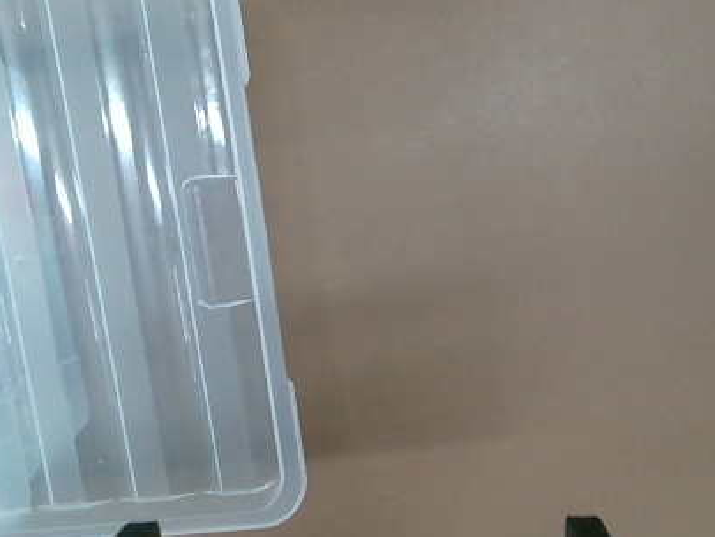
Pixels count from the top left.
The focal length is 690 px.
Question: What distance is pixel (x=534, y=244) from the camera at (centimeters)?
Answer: 60.3 centimeters

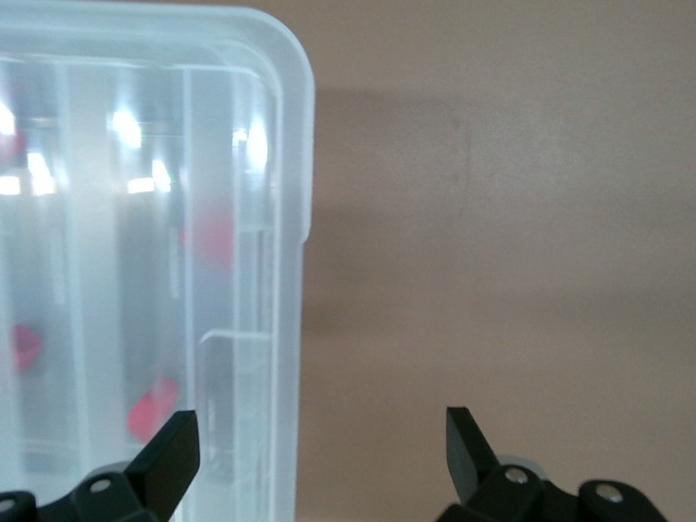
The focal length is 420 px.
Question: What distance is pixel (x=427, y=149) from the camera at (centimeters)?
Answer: 36.7 centimeters

